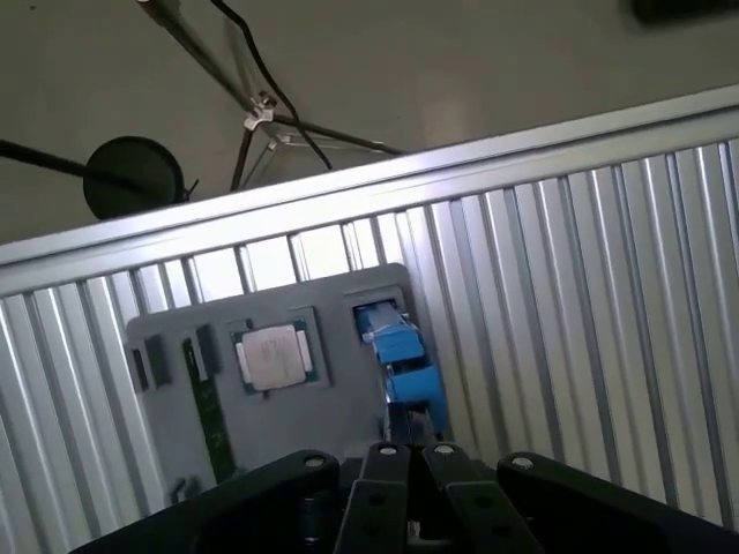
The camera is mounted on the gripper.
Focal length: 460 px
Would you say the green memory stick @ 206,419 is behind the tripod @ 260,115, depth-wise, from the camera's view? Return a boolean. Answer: false
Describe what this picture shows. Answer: A black gripper reaches over a grey plate holding computer parts on a ridged metal surface, with stand legs and a round black base on the floor behind it.
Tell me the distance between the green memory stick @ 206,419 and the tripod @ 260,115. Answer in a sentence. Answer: A straight line from the green memory stick @ 206,419 to the tripod @ 260,115 would be 24.3in long.
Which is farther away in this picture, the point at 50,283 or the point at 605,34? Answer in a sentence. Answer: Of the point at 50,283 and the point at 605,34, the one farther from the camera is the point at 605,34.
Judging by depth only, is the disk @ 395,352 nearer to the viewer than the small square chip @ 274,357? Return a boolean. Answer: true
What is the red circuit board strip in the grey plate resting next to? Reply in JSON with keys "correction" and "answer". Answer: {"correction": "The circuit board strip is green, not red.", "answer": "It is next to the square silver chip."}
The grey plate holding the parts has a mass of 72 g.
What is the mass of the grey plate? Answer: 72 g
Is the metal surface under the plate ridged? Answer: Yes, it is ridged.
